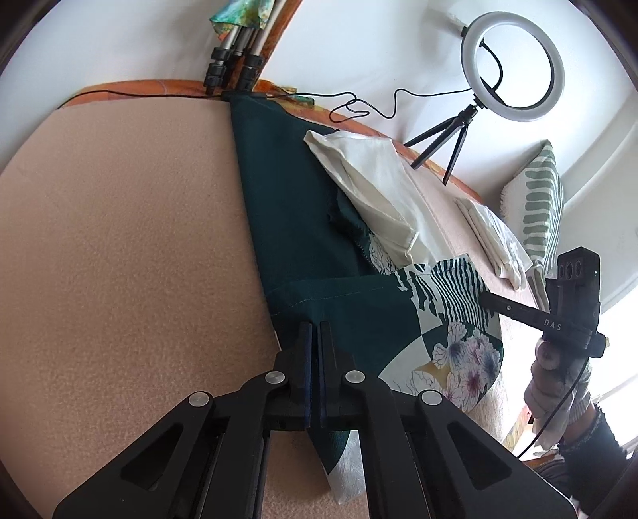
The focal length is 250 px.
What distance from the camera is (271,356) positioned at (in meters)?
0.138

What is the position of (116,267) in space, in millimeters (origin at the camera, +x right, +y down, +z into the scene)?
(-126, 2, 118)

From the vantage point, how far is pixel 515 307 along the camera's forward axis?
185mm

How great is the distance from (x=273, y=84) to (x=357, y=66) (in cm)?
16.4

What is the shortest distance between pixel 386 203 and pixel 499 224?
48.1 cm

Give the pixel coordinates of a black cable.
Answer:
(353, 101)

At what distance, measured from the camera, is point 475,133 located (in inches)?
20.13

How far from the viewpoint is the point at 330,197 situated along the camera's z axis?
0.232 meters

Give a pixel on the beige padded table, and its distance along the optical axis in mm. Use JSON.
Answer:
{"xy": [120, 240], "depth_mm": 127}

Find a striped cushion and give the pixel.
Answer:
(542, 200)

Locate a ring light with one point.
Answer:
(512, 66)

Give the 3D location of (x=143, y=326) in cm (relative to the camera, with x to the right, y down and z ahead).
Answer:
(-9.7, 3.5, 11.1)

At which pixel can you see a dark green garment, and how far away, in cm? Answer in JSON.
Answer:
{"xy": [291, 224], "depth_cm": 19.2}

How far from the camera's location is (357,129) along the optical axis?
41.6 centimetres

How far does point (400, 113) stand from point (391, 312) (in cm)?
48.2

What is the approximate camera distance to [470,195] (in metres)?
0.663

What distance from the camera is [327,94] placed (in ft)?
1.263

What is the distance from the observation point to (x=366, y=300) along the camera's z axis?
0.168 meters

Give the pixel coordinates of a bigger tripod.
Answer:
(235,52)

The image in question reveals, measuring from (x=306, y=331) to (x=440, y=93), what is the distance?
0.581 metres

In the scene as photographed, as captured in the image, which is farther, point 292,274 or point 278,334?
point 292,274

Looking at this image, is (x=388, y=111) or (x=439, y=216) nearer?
(x=439, y=216)

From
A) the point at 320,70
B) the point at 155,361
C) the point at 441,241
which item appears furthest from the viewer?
the point at 320,70
